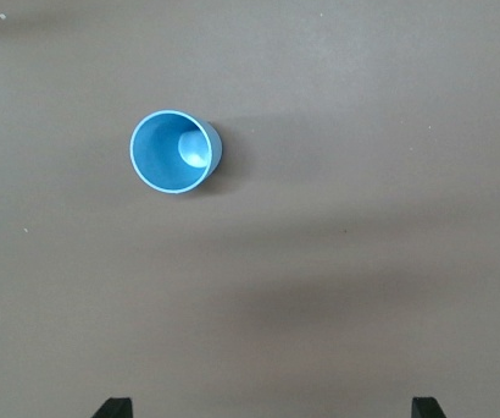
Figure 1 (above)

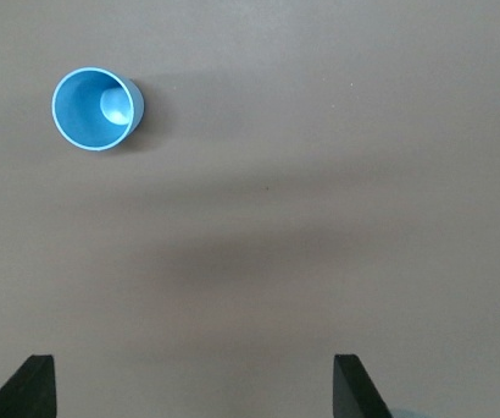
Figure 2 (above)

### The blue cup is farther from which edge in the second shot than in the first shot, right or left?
right

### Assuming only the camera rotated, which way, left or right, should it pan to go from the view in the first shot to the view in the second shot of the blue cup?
right

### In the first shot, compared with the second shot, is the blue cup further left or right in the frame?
right

